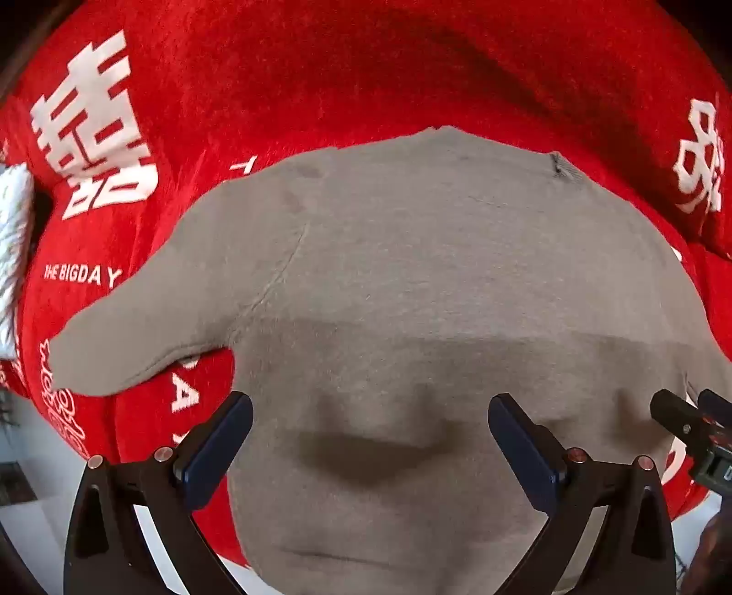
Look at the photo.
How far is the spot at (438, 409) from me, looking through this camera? about 0.15 metres
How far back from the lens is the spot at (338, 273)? about 0.17 metres
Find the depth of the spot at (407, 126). about 0.21 metres
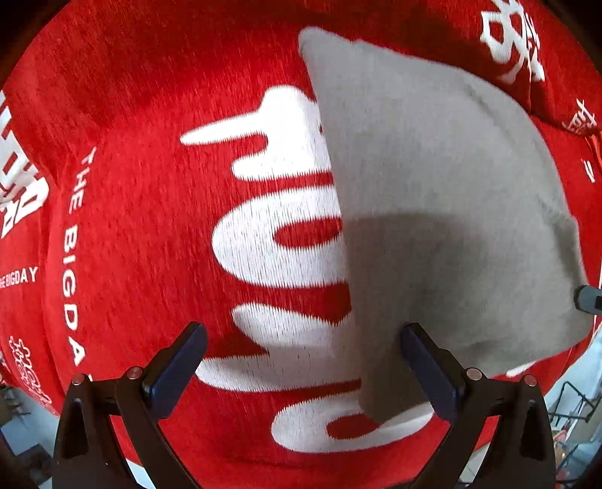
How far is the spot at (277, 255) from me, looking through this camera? about 0.14 metres
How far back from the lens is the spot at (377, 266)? about 0.13 metres
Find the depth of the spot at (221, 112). about 0.15 metres
